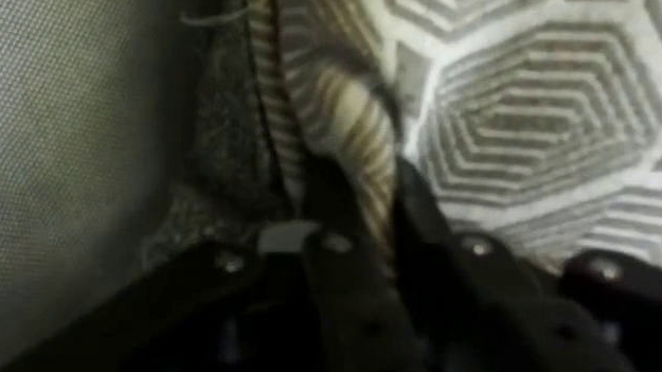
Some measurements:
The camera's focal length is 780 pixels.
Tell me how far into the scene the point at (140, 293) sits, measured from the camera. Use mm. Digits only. 110
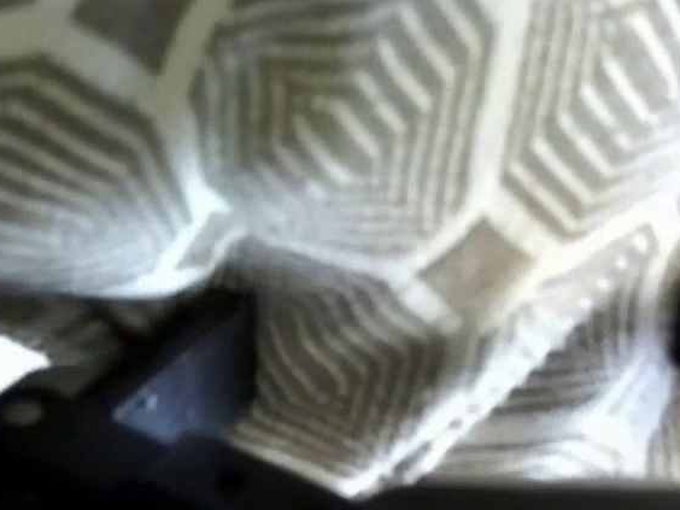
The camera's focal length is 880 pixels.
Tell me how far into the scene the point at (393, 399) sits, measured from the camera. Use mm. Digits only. 144
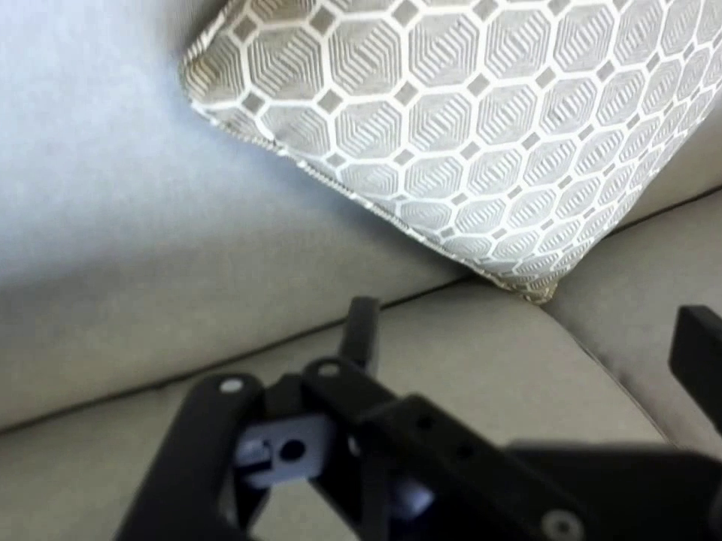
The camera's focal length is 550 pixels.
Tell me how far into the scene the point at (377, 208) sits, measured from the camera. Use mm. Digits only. 398
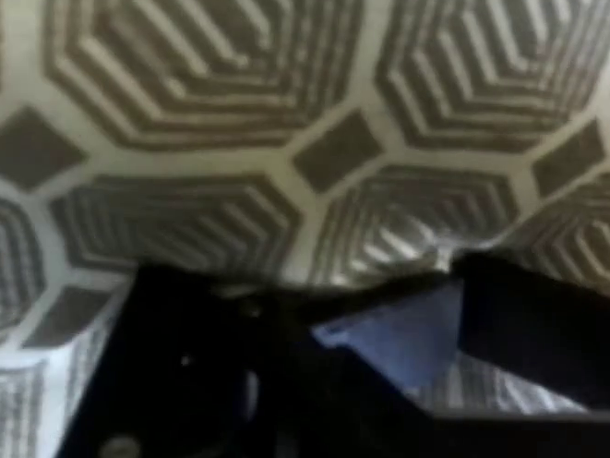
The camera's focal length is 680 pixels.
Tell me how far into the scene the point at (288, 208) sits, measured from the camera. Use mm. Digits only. 112
